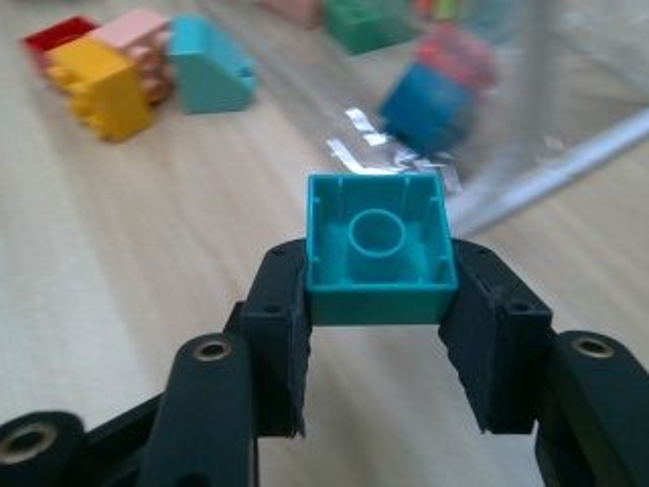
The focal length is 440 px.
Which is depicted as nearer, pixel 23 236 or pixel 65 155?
pixel 23 236

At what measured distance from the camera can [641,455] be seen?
0.151ft

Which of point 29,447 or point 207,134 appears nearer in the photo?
point 29,447

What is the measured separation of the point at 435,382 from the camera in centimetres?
14.1

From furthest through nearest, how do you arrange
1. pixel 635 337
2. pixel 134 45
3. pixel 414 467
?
1. pixel 134 45
2. pixel 635 337
3. pixel 414 467

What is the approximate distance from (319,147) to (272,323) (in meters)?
0.14

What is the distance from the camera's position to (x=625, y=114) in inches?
9.00

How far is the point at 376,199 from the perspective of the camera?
105 mm

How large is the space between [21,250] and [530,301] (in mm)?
173

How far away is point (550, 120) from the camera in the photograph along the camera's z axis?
0.728 ft

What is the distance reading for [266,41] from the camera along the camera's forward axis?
0.25 metres

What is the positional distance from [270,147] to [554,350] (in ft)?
0.53

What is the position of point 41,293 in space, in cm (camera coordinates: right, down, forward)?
(-9.8, 1.7, 15.6)

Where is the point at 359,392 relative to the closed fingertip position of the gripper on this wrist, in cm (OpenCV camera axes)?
(-0.2, 4.0, 2.6)

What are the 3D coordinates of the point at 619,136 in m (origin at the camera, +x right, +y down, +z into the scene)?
(0.144, -0.052, 0.209)

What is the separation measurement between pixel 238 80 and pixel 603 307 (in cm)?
17.8

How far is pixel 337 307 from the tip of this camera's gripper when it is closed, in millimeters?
25

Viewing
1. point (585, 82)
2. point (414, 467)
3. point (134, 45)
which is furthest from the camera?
point (585, 82)

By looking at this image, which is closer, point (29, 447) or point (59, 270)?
point (29, 447)

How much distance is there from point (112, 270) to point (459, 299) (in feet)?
0.42

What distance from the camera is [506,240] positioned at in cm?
17.6

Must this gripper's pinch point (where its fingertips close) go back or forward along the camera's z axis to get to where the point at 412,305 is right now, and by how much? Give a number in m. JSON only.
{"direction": "back", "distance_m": 0.023}

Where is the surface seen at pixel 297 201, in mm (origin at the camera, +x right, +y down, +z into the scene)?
(-11, -17, 184)

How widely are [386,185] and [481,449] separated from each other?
0.283ft

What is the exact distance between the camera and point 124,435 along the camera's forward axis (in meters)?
0.06

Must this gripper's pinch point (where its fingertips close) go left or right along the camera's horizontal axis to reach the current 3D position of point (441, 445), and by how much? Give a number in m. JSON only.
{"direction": "right", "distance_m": 0.022}

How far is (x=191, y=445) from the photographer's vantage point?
0.165ft
